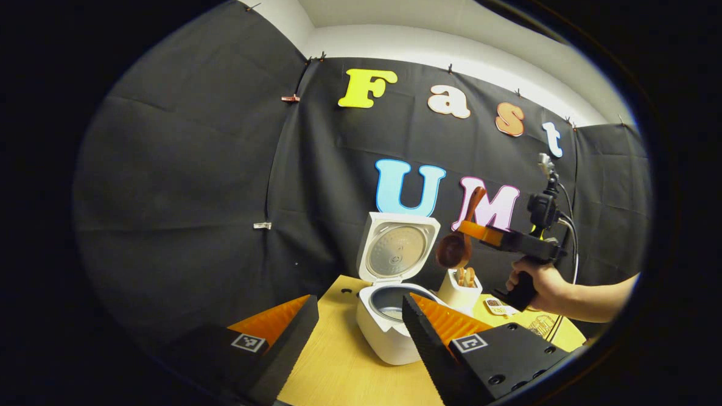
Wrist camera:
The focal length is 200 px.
Question: Which is more close to camera, the open rice cooker located at [388, 317] or the chopstick holder located at [459, 290]? Tell me briefly.
Answer: The open rice cooker is nearer.

Question: What's the depth of the spot at [361, 341] in this frame in centimetres? Round it. Tell me briefly.
Answer: Estimated at 42 cm.

Question: What is the distance between the camera and the spot at [210, 108] in centimetres? Round it. Tell me briefly.
Answer: It's about 46 cm away.

Question: How far do you reckon the chopstick holder located at [459, 290] is from the open rice cooker located at [388, 317] in centimetres? Round it. Tell me briefly.
Answer: I get 33 cm.

Question: What's the depth to the spot at [523, 174] in centimetres? Round it. Tell me briefly.
Answer: Roughly 82 cm.

